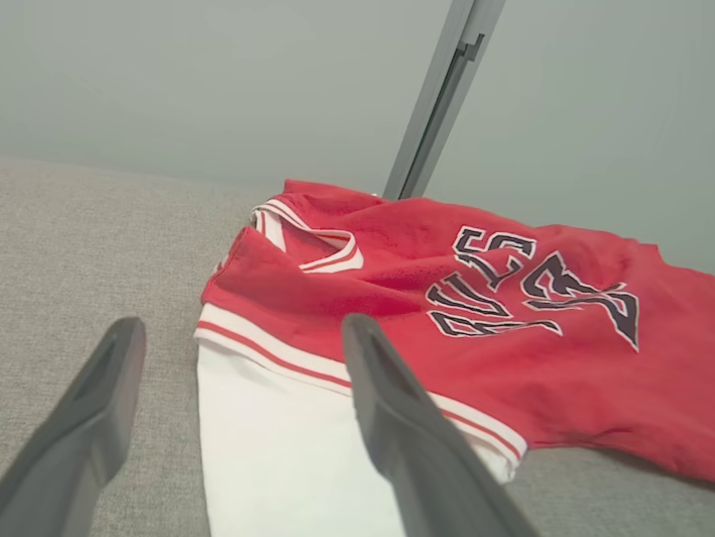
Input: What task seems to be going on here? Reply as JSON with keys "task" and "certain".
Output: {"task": "handling a garment, possibly folding or picking it up", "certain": false}
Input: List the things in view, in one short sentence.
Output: There is a red jersey with white trim, white fabric next to it, a grey textured surface, a pale panel wall with a metal strip, and two grey gripper fingers.
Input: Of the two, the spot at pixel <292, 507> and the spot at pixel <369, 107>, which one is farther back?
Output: The spot at pixel <369, 107> is the farther one.
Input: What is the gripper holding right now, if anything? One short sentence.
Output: The gripper's fingers are open and it doesn't appear to be holding anything.
